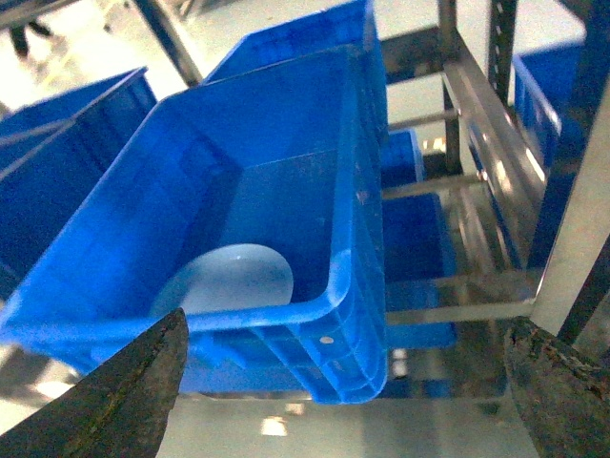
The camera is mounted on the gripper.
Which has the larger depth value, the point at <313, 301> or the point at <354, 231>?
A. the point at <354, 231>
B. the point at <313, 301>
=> A. the point at <354, 231>
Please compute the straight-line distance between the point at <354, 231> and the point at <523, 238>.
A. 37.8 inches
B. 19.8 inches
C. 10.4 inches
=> C. 10.4 inches
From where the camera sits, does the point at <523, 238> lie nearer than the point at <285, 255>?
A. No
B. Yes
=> B. Yes
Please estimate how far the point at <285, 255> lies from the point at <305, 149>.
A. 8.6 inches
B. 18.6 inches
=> A. 8.6 inches
